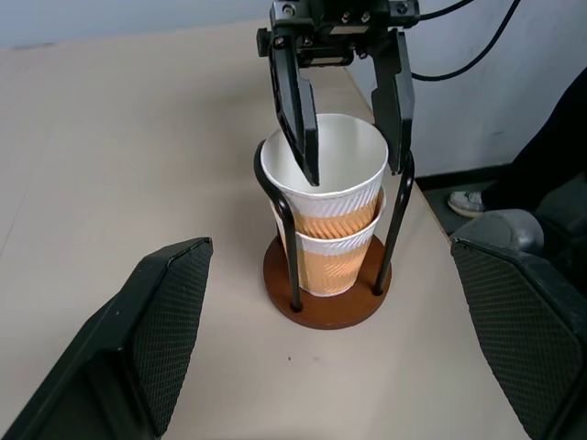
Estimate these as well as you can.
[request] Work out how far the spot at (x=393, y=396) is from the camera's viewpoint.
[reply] 23.7 cm.
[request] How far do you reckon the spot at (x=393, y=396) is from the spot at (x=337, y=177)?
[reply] 15.0 cm.
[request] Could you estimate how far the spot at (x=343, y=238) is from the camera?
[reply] 20.8 cm.
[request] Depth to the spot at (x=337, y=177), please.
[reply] 24.2 cm.
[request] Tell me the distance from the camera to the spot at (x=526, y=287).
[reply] 7.1 cm.
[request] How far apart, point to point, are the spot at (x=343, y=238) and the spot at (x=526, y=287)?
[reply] 13.8 cm.
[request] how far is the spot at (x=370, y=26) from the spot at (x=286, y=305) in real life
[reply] 19.2 cm.
